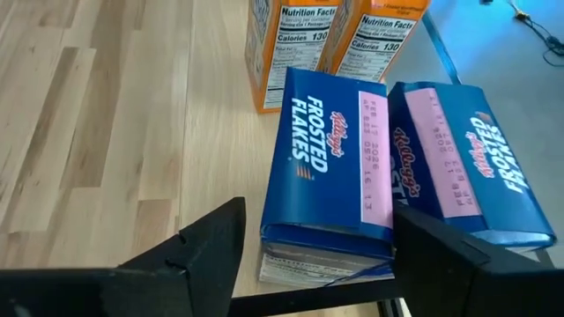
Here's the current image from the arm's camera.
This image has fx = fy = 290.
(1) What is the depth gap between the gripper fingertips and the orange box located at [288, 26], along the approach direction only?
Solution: 9.9 centimeters.
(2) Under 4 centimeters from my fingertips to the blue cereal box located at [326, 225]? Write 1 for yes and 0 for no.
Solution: 1
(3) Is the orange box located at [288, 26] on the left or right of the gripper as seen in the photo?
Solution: Left.
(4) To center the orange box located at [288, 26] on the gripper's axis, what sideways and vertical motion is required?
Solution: 1.0 centimeters left, 7.0 centimeters up.
